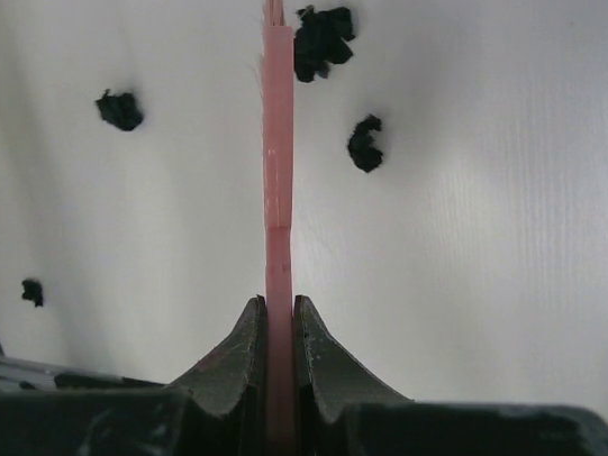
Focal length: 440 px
Of the spot at (43, 343) and the spot at (215, 90), is the latter farther from the camera? (Y/N)
Answer: N
Range to the spot at (284, 271)? Tell me briefly.
Answer: Depth: 143 mm.
What depth does the camera see the spot at (194, 172) at? Answer in a sentence.
Answer: It's 422 mm away.
I want to know how far the spot at (164, 6) is from the camera. Answer in a sentence.
Answer: Its depth is about 388 mm.
I want to know how far the spot at (205, 163) is from the camera. Answer in a sentence.
Answer: That's 414 mm.
